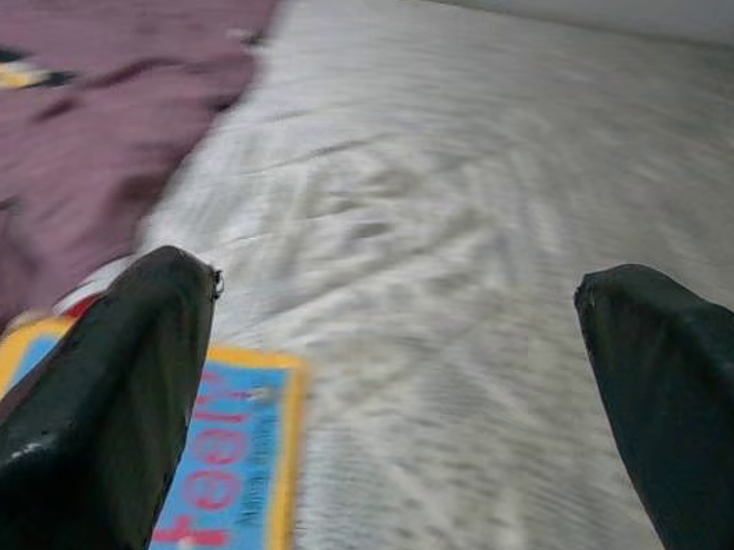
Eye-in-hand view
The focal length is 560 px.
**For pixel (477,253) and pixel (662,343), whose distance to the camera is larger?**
Pixel (477,253) is further away.

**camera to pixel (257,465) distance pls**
Its depth is about 12.5 in.

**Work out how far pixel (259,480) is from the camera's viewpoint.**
Around 12.2 in.

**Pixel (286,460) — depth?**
Its depth is about 12.7 in.

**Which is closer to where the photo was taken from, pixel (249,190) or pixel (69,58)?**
Closer: pixel (249,190)

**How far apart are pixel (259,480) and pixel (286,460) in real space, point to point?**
approx 0.8 in

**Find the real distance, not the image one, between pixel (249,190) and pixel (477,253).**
Straight line: 8.9 in.

